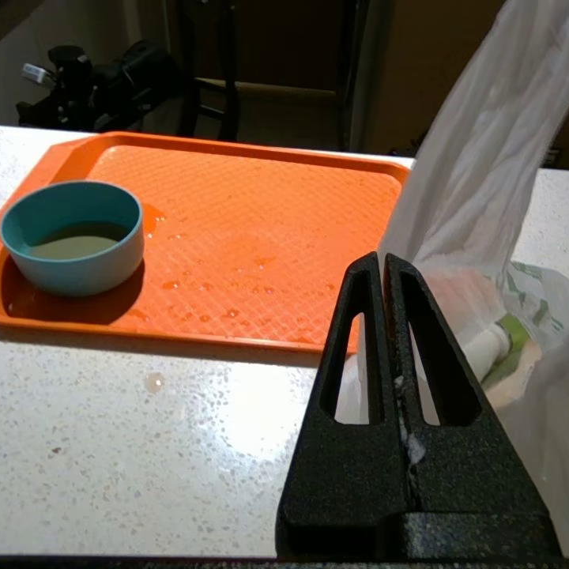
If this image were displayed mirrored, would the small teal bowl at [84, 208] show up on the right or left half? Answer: right
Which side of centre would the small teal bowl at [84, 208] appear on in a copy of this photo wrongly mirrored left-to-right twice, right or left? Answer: left
